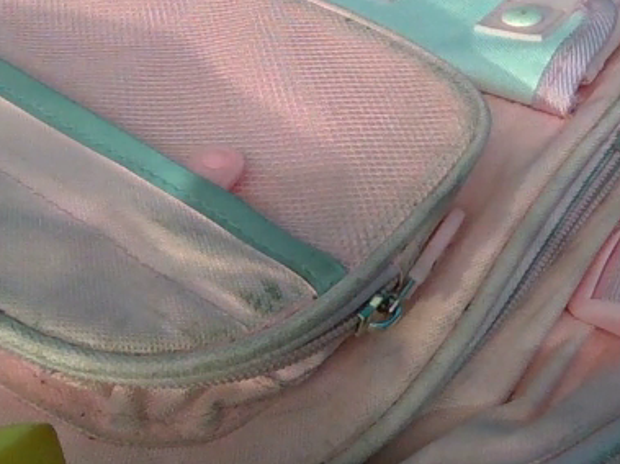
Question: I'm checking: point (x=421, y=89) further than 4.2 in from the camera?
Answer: Yes

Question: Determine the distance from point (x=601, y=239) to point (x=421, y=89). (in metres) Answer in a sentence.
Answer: From point (x=601, y=239) to point (x=421, y=89) it is 0.066 m.

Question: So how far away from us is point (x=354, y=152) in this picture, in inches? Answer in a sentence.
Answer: From the lens, point (x=354, y=152) is about 6.7 in away.

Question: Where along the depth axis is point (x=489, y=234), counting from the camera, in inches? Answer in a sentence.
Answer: The distance from the camera to point (x=489, y=234) is 6.3 in.

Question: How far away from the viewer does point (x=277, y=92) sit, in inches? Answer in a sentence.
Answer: The camera sees point (x=277, y=92) at a depth of 7.4 in.

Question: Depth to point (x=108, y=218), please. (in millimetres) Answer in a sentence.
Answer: The camera is separated from point (x=108, y=218) by 148 mm.

